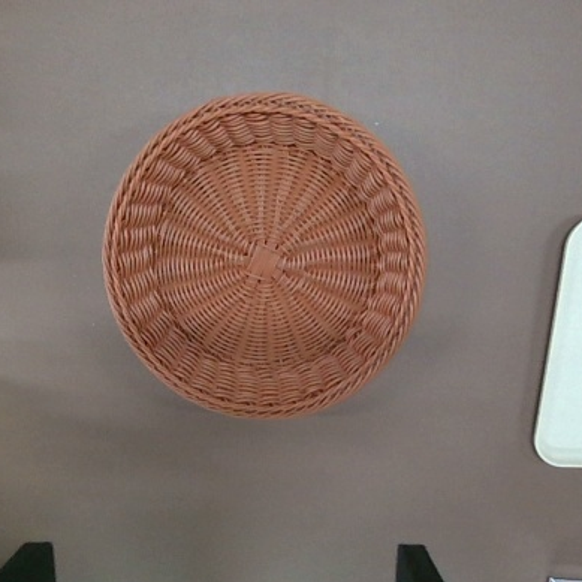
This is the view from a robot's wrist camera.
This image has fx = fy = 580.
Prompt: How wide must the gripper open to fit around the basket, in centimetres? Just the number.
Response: 28.9

